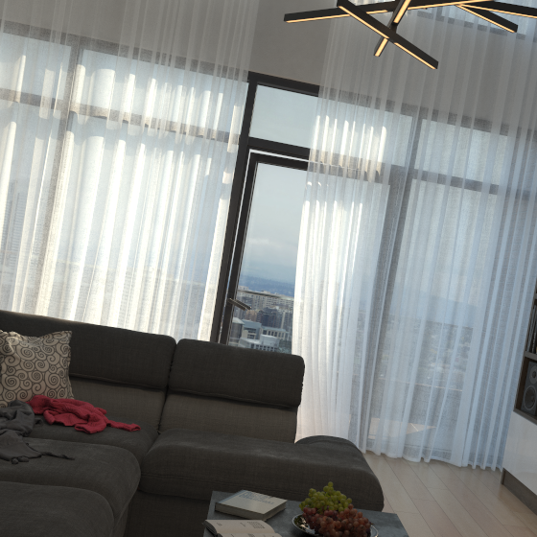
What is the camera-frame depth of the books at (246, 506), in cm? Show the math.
Edge pixels: (215, 508), (286, 500)
Physical size across the line of sight ≈ 25.3 cm
Apparent size = √((286 - 215)² + (508 - 500)²) = 71 px
Focal length ≈ 850 px
Depth = focal length · physical size / apparent size = 850 · 25.3 / 71 = 302.9 cm
